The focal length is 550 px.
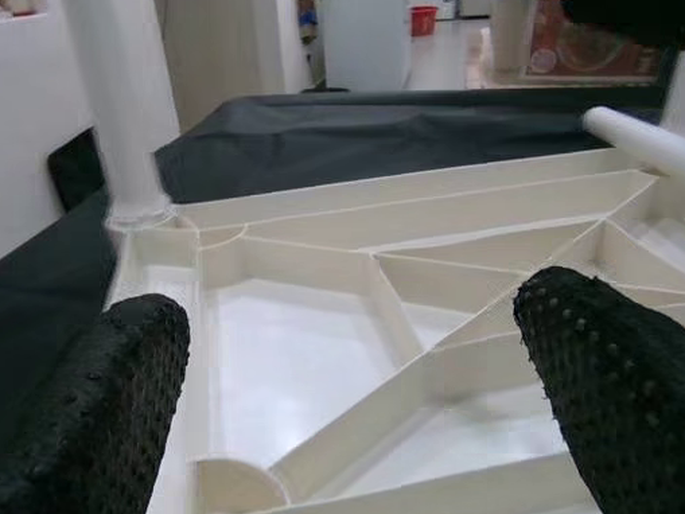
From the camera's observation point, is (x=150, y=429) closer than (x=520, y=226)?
Yes

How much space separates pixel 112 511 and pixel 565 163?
41.4 centimetres

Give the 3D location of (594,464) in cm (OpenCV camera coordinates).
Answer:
(3.6, 3.0, 7.9)

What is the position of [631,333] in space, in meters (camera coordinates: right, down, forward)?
(0.039, 0.010, 0.075)

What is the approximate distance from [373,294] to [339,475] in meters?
0.122

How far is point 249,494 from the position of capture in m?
0.185

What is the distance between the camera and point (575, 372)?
8.3cm

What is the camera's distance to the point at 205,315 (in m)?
0.316

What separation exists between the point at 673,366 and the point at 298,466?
0.479 ft

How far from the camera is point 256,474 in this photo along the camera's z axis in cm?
18.1

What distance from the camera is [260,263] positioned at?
0.342 meters

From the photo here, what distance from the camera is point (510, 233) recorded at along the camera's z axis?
12.65 inches

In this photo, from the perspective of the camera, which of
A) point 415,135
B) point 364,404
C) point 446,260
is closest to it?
point 364,404

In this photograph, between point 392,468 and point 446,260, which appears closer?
point 392,468

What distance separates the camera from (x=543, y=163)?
0.412 m

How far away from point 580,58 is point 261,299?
636mm

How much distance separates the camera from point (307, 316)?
0.314 meters

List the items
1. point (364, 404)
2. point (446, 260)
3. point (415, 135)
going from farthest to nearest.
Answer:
point (415, 135) → point (446, 260) → point (364, 404)

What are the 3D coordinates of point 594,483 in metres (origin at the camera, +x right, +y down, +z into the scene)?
(0.036, 0.033, 0.080)

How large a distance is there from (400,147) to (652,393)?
522 mm

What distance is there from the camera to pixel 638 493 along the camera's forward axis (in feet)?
0.227

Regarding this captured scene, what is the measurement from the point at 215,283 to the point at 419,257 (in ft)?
0.418

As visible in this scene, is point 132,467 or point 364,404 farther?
point 364,404
